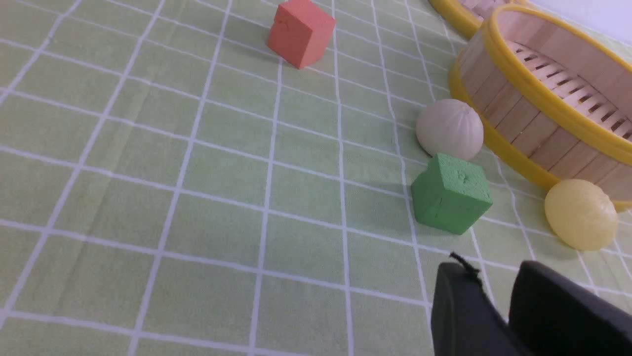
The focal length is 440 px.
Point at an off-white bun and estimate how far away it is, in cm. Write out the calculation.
Position in the image: (449, 128)
Edges: (415, 124), (483, 132)
Size in the image = sqrt((483 - 415)^2 + (132 - 124)^2) = 68 px
Real size ≈ 5.0 cm
Distance = focal length * real size / size in the image = 440 * 5.0 / 68 = 32.4 cm
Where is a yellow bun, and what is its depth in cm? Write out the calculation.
Position in the image: (579, 213)
Edges: (559, 237), (604, 192)
Size in the image = sqrt((604 - 559)^2 + (237 - 192)^2) = 64 px
Real size ≈ 4.4 cm
Distance = focal length * real size / size in the image = 440 * 4.4 / 64 = 30.3 cm
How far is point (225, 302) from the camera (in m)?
0.201
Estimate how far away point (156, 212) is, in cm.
21.8
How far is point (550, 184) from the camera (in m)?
0.363
